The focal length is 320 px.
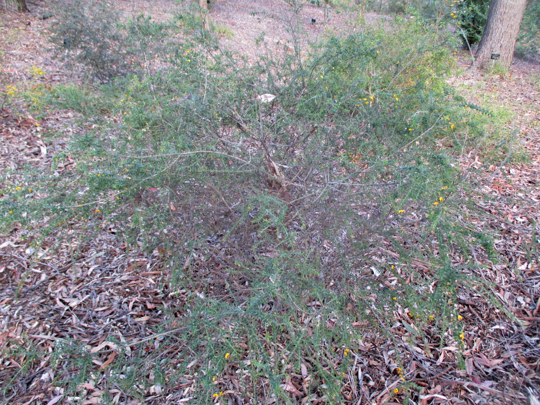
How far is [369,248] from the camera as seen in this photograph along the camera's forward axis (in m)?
2.52

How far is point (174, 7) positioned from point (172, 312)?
1023 centimetres

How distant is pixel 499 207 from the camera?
338cm

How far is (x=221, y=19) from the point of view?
11172mm

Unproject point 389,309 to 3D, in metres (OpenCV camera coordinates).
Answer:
(0.87, 0.78, 2.30)

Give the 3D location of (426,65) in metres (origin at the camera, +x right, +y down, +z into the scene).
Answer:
(2.13, -1.86, 4.31)

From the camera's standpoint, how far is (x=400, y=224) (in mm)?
2404

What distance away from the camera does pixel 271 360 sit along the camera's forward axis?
7.32 ft

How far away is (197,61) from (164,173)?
1.65m

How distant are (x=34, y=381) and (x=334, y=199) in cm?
241

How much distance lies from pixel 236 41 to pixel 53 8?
4677 millimetres

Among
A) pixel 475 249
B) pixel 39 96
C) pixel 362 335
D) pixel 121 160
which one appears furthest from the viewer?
pixel 39 96

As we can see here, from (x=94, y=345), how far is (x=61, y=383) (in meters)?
0.31

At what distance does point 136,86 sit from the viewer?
9.11ft

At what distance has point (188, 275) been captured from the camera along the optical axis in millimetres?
2541

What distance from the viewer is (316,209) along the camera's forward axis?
2.49m

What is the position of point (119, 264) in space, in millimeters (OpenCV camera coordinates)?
(-1388, 571, 2920)

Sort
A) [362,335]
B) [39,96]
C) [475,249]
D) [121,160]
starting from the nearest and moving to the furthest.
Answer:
[121,160] < [362,335] < [475,249] < [39,96]

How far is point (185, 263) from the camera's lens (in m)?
2.54

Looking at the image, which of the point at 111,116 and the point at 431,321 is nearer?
the point at 431,321

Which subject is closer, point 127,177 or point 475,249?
point 127,177

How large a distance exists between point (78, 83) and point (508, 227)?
6.26 metres

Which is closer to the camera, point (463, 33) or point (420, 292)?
point (420, 292)
